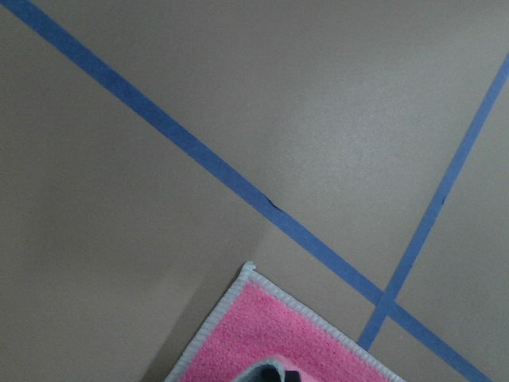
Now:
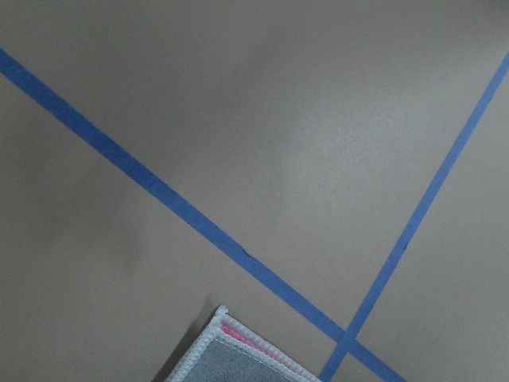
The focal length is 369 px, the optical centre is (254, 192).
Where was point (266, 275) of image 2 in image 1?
[295, 229]
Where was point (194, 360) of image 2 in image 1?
[220, 315]
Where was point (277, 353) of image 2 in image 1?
[311, 315]
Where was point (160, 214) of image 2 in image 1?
[178, 160]
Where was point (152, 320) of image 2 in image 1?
[173, 276]
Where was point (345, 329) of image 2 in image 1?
[383, 290]
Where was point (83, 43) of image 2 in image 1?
out of view
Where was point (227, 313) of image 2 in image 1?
[254, 269]
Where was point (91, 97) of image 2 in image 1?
[101, 33]
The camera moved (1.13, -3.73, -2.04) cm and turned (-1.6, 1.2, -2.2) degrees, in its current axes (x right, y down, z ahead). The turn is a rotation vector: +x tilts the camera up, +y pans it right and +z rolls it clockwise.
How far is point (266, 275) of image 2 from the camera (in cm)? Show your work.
In image 1: (295, 229)
Lens distortion: small
With the camera's turn undone = (295, 229) rotated by (1.6, -1.2, 2.2) degrees = (286, 220)
Shift in y = 220 - 275 = -55 px
Pixels from centre = 220 - 192 = 28 px
Depth = (focal length · move down - pixels from centre · move ahead) / shift = (369 · (-3.73) - 28 · (-2.04)) / (-55) = (-1376.37 - (-57.12)) / (-55) = -1319.25 / (-55) = 24.0 cm
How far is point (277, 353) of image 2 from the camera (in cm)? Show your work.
In image 1: (311, 315)
Lens distortion: small
With the camera's turn undone = (311, 315) rotated by (1.6, -1.2, 2.2) degrees = (298, 305)
Shift in y = 305 - 353 = -48 px
Pixels from centre = 305 - 192 = 113 px
Depth = (focal length · move down - pixels from centre · move ahead) / shift = (369 · (-3.73) - 113 · (-2.04)) / (-48) = (-1376.37 - (-230.52)) / (-48) = -1145.85 / (-48) = 23.9 cm
